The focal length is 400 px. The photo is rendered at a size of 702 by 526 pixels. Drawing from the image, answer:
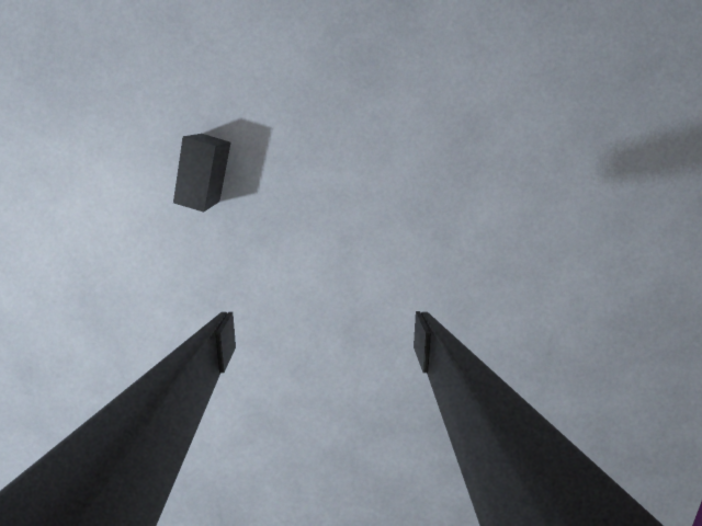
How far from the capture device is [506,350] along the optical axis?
34.0cm

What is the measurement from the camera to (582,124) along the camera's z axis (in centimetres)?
27.7

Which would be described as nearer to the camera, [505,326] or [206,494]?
[505,326]

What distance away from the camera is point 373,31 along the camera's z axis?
258 millimetres

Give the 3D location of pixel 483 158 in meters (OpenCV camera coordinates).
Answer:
(0.091, -0.073, 0.286)

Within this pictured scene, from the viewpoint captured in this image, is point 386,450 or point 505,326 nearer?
point 505,326

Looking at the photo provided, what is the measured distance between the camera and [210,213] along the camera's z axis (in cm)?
30.3

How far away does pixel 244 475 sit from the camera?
1.310 feet

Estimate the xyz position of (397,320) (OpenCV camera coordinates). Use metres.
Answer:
(0.038, 0.047, 0.333)

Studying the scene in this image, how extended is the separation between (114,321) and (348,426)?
229 millimetres

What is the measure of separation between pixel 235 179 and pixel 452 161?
15.7 cm

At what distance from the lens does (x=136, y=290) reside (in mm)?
328

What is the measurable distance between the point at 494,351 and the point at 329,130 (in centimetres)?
22.1

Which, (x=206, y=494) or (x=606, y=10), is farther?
(x=206, y=494)

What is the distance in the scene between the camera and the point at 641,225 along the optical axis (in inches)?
11.83

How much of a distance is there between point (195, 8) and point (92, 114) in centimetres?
10.6

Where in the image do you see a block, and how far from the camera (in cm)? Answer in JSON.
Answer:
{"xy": [201, 171], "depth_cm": 25.9}

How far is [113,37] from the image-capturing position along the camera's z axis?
26.1 cm
